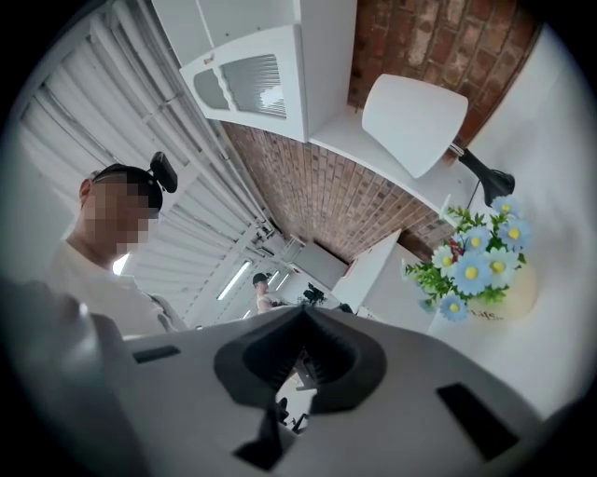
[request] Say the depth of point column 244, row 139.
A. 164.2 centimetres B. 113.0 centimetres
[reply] B
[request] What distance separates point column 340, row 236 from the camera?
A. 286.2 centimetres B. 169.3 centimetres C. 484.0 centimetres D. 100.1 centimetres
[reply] B
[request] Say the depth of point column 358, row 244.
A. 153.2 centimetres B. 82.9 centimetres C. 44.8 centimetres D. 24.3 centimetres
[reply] A
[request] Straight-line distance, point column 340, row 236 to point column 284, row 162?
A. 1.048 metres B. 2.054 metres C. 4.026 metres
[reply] A
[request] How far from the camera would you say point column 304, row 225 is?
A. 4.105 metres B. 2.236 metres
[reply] B
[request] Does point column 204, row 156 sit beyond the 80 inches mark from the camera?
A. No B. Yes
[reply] A
